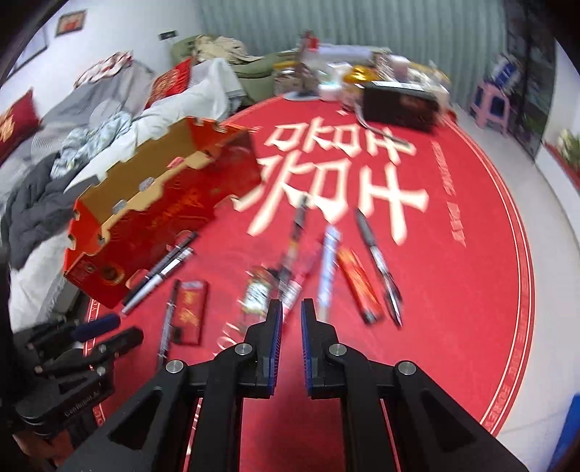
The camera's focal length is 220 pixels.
I need to know: is pixel x=134, y=324 over 9 cm from the camera?
[1] Yes
[2] No
1
Depth reading at pixel x=198, y=144?
[1] 40.3 cm
[2] 83.4 cm
[3] 172.6 cm
[4] 357.3 cm
1
the depth at pixel x=165, y=144?
[1] 36.9 cm
[2] 17.2 cm
1
How far does pixel x=206, y=210 sit from pixel x=477, y=305?
[1] 32.9 cm
[2] 16.8 cm
1
If I'm looking through this camera, how far away is pixel x=206, y=210?
[1] 17.0 cm
[2] 26.7 cm
2
Pixel x=212, y=240 is less than 10 cm from camera, true?
[1] Yes
[2] No
2
What's the camera depth reading for pixel x=477, y=305?
[1] 8.2 cm
[2] 5.8 cm
[3] 16.1 cm
[4] 11.5 cm
3
